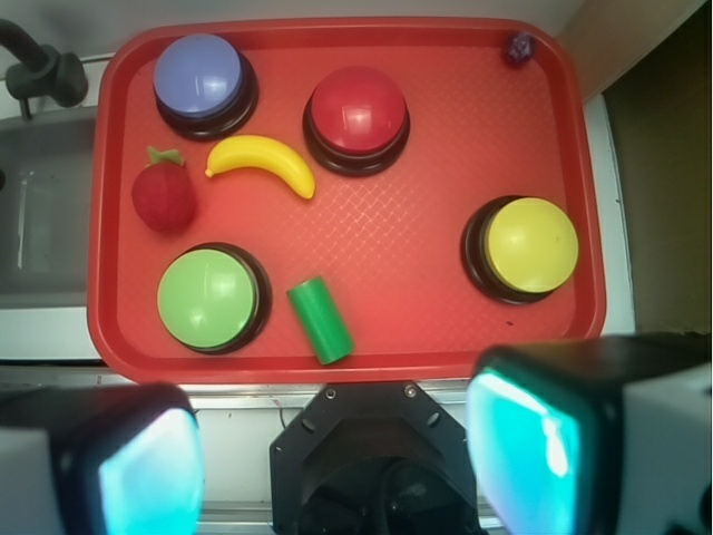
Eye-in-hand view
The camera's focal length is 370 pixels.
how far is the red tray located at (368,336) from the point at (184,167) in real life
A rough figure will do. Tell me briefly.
~0.21 m
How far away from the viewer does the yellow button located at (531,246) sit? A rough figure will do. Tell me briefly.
About 0.26 m from the camera.
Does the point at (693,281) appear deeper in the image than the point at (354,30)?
no
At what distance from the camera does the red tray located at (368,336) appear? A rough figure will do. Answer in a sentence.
It's roughly 0.30 m from the lens.
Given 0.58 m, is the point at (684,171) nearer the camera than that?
yes
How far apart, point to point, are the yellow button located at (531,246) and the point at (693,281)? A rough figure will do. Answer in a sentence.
My estimate is 0.13 m.
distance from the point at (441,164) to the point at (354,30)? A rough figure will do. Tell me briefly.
0.14 m
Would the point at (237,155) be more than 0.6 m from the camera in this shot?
no
